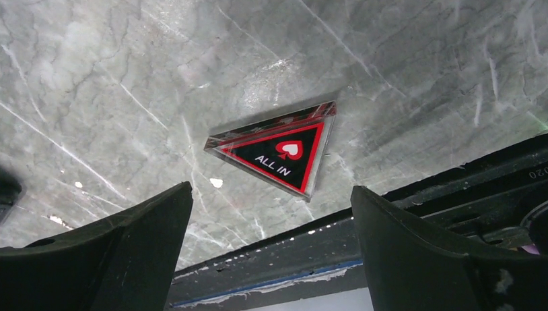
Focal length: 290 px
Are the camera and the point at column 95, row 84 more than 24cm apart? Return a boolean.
False
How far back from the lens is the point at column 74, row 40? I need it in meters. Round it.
Roughly 0.13m.
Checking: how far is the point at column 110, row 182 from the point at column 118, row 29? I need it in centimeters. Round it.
Roughly 12cm.
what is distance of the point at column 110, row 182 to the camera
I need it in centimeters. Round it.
Roughly 21cm.
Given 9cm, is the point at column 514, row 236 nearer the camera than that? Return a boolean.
False
